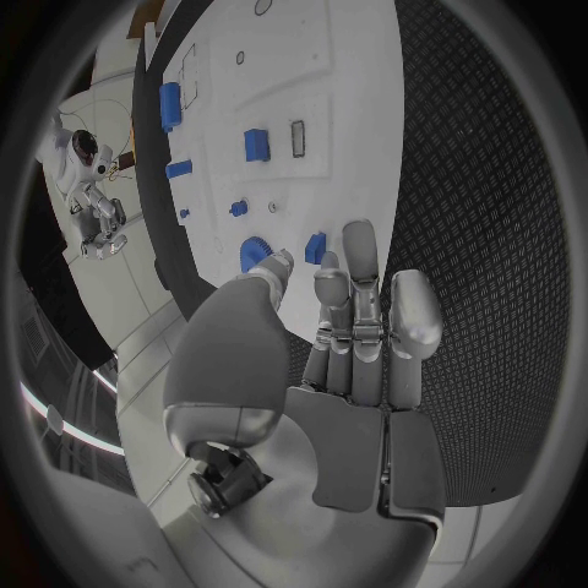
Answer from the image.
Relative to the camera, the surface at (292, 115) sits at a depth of 100 mm.
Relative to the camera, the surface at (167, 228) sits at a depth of 428 mm.
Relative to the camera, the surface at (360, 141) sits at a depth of 91 mm.
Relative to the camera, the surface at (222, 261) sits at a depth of 261 mm.
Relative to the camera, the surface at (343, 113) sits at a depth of 86 mm.
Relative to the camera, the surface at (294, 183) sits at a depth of 133 mm.
